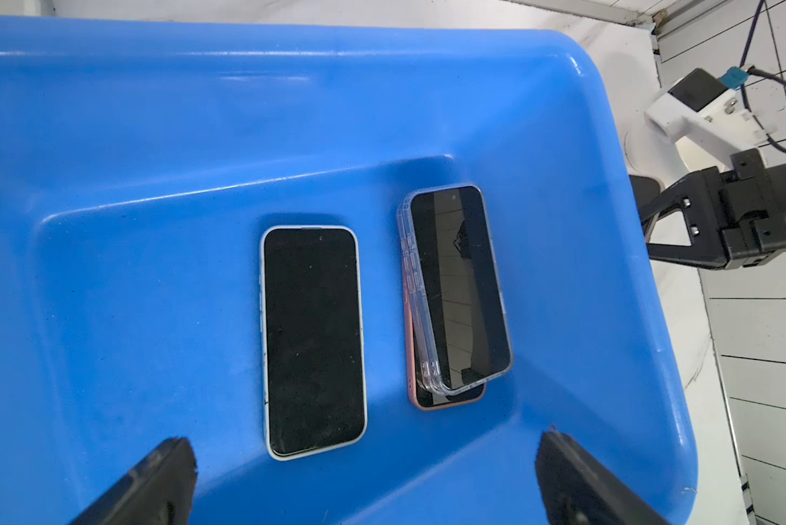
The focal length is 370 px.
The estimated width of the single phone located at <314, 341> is seven centimetres.
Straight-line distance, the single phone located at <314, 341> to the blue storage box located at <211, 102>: seventeen centimetres.
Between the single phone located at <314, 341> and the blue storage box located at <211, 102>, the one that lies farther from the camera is the single phone.
